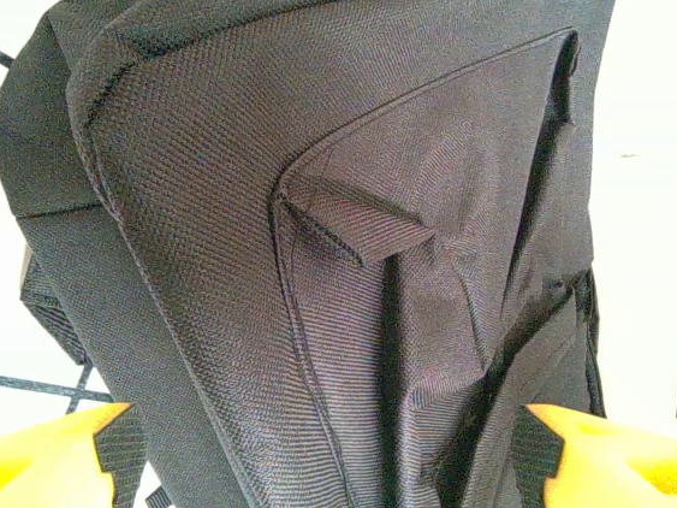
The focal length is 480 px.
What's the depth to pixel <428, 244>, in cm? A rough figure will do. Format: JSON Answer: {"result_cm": 16}
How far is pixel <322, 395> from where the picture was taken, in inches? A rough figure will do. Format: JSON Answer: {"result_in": 5}
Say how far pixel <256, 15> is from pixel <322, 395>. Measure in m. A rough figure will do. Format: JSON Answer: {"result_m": 0.09}
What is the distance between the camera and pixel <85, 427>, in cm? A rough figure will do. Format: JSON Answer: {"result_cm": 8}
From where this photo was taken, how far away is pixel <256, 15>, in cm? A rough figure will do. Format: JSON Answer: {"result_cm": 10}
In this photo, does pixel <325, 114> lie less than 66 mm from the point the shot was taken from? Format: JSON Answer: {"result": false}
